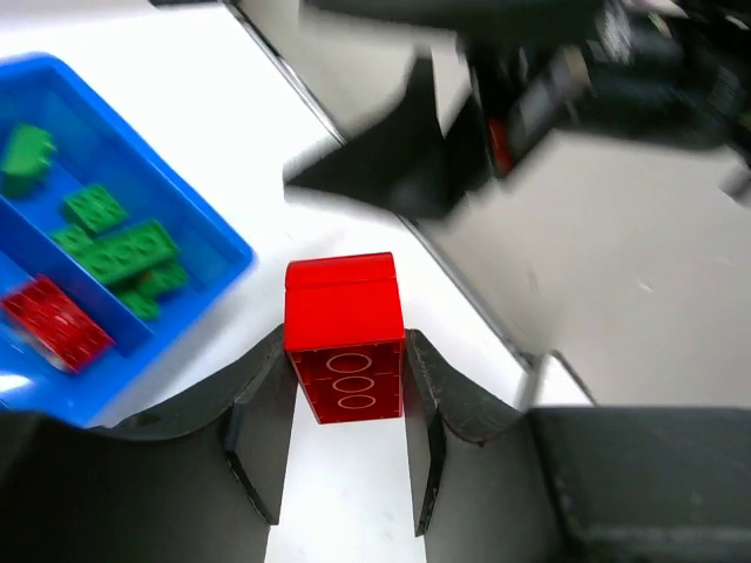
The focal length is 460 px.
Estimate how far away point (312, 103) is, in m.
0.662
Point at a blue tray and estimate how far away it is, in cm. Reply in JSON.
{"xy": [42, 94], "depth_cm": 32.0}
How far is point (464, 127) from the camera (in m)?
0.214
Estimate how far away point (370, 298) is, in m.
0.128
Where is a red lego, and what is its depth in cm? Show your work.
Location: (343, 307)
Endpoints: (285, 344), (404, 334)
Size in pixels = √((404 - 285)² + (344 - 334)²) = 119 px
True size ≈ 3.2 cm
Depth = focal length · true size / size in pixels = 460 · 3.2 / 119 = 12.4 cm
